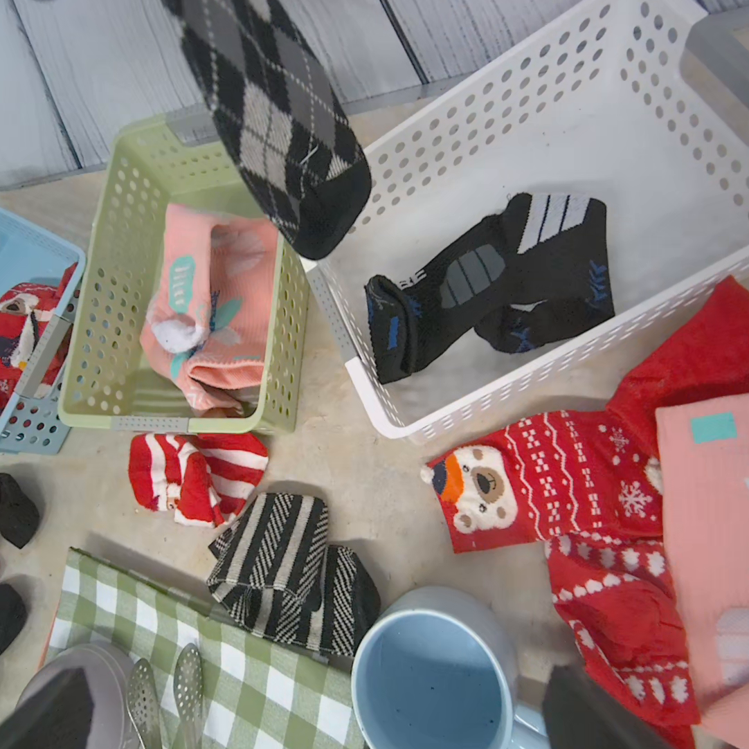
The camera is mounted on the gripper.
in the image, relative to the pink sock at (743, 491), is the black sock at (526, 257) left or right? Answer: left
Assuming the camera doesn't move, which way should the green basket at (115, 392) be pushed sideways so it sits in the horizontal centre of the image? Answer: right
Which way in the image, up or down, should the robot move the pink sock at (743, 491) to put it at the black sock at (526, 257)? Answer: up
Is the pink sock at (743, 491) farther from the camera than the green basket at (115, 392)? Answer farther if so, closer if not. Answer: closer
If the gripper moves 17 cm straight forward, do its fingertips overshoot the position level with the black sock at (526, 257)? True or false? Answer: False.
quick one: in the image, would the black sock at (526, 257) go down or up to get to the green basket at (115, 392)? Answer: down
